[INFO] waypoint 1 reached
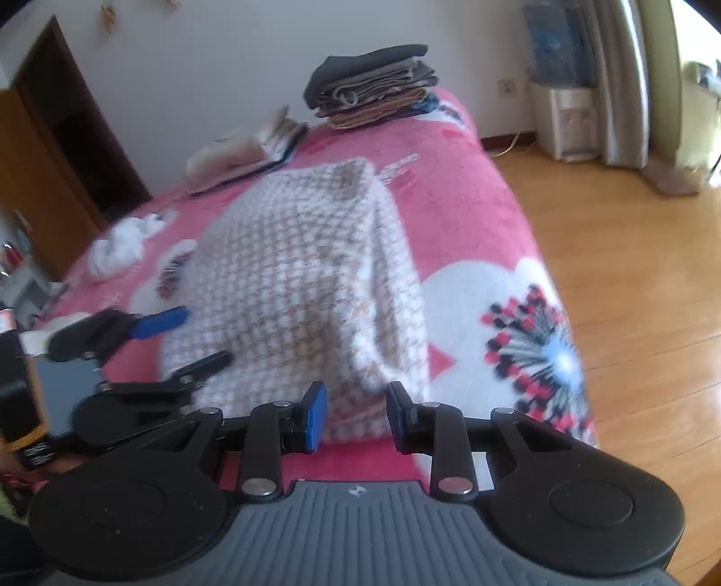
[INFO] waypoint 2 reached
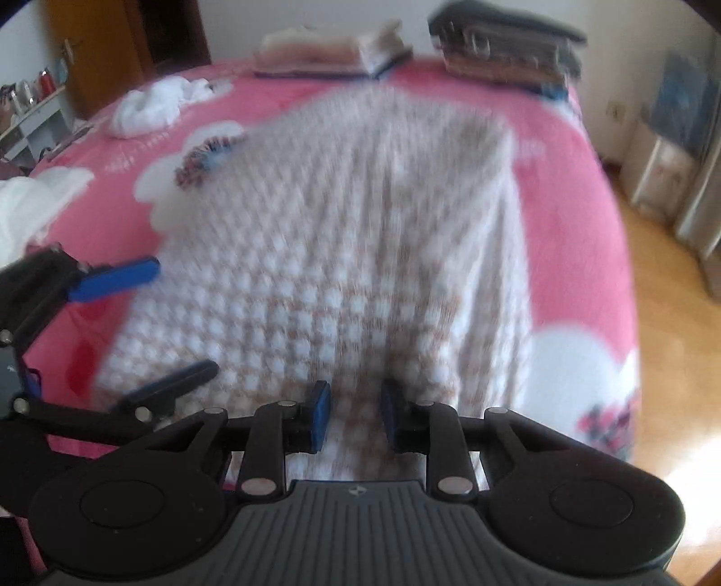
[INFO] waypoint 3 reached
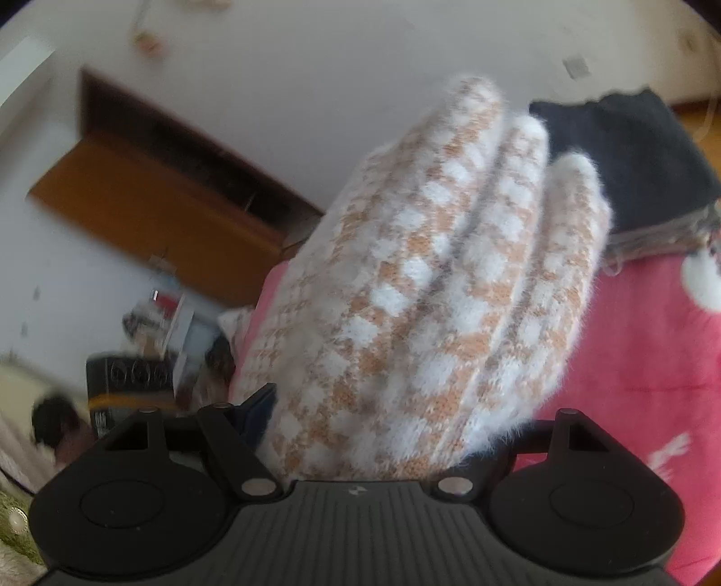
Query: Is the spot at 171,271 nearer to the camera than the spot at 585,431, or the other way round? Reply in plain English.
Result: When the spot at 585,431 and the spot at 171,271 are compared by distance to the camera, the closer is the spot at 585,431.
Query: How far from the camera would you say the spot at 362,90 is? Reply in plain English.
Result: From where the picture was taken, the spot at 362,90 is about 115.5 cm away.
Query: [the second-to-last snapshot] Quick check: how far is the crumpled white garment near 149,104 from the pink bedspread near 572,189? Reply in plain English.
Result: The pink bedspread near 572,189 lies at a distance from the crumpled white garment near 149,104 of about 68.4 cm.
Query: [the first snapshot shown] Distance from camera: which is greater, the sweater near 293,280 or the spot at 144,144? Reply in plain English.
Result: Out of the sweater near 293,280 and the spot at 144,144, the one further from the camera is the spot at 144,144.
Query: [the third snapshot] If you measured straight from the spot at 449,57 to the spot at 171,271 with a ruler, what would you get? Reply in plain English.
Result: The spot at 171,271 lies at a distance from the spot at 449,57 of about 184.2 cm.
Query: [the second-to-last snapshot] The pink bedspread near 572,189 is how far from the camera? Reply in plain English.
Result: Seen from the camera, the pink bedspread near 572,189 lies at a depth of 26.8 cm.
